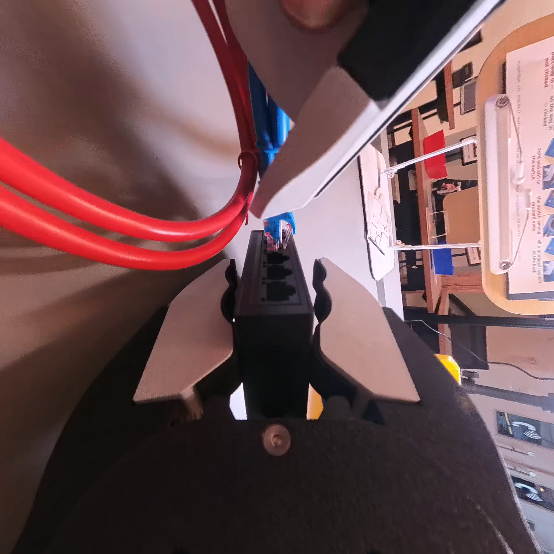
Roughly how much farther back than pixel column 445, row 482 is pixel column 305, row 263?
Answer:
17.6 cm
Roughly how much farther back than pixel column 65, row 65 is pixel column 240, row 411?
Answer:
6.0 cm
Roughly how much farther back than pixel column 145, row 76 is pixel column 548, row 273?
Answer:
18.2 cm
Find the depth of pixel column 23, row 134.
Answer:
7.9 cm
